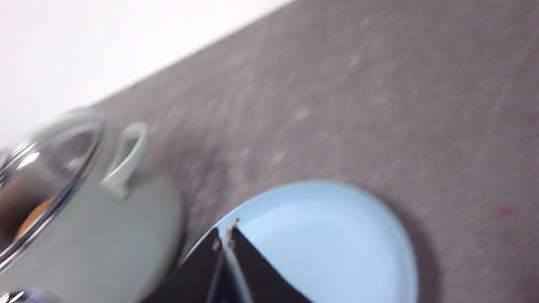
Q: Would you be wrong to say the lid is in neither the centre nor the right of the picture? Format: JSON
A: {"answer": "no"}
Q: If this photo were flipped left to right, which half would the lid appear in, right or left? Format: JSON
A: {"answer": "right"}
